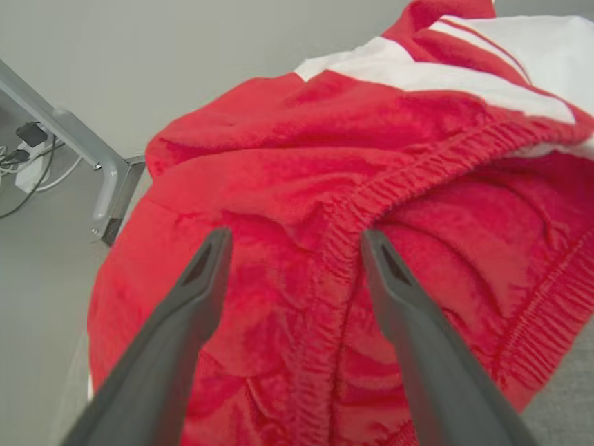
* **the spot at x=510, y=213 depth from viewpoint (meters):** 0.123
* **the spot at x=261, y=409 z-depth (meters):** 0.134
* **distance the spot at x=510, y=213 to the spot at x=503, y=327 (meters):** 0.042
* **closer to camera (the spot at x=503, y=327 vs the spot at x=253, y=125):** spot at x=503, y=327
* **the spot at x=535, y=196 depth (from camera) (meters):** 0.121
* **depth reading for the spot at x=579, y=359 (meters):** 0.134
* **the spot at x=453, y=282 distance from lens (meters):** 0.123
